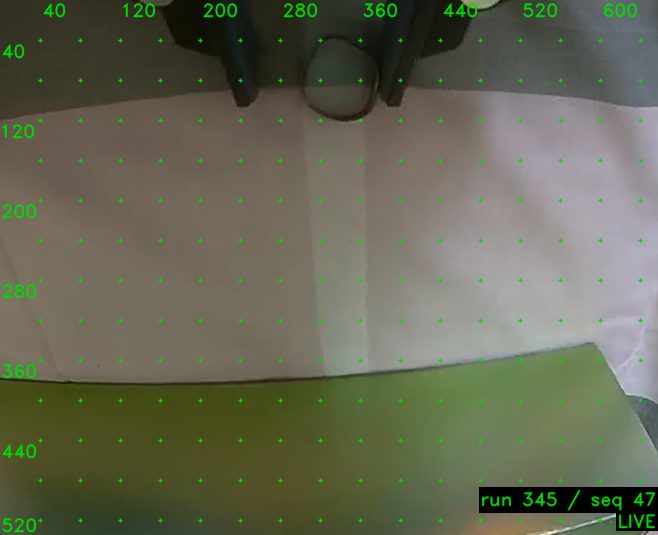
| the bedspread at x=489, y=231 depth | 14.7 cm |
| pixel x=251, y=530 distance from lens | 12.9 cm |
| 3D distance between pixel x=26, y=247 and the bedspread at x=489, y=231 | 14.4 cm |
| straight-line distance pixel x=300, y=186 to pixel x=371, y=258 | 3.1 cm |
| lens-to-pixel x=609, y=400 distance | 15.3 cm |
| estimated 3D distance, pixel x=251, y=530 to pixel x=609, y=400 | 12.2 cm |
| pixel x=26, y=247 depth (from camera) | 14.4 cm |
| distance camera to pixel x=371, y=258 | 15.1 cm |
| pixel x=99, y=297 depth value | 15.6 cm |
